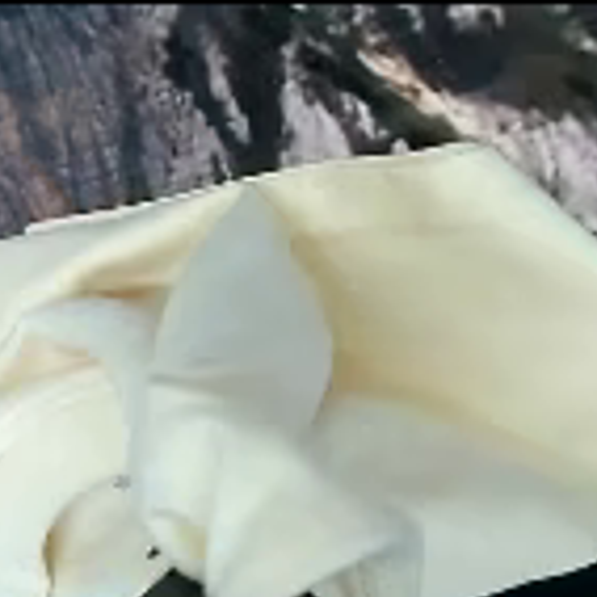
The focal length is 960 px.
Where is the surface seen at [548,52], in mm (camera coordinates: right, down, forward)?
(49, -48, 200)

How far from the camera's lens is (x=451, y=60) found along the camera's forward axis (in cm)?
20.7

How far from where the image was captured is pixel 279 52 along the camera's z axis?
0.712ft

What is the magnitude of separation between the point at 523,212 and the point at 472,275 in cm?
1.6

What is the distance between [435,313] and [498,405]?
0.077 ft

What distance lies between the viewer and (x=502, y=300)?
206 millimetres

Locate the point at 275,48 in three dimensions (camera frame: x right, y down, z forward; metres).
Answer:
(-0.005, -0.054, 0.217)

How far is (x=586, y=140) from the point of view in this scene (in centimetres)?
20.4

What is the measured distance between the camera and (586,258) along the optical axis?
203 millimetres

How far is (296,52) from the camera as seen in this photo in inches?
8.50

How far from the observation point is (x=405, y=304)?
0.21 metres

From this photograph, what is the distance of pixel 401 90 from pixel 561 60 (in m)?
0.03

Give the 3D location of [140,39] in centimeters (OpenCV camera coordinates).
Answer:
(-3.6, -5.9, 22.7)

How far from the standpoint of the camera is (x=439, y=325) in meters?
0.21

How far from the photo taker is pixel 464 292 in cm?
20.7

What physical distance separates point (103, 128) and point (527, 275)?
0.353 ft

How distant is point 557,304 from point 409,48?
0.06 meters
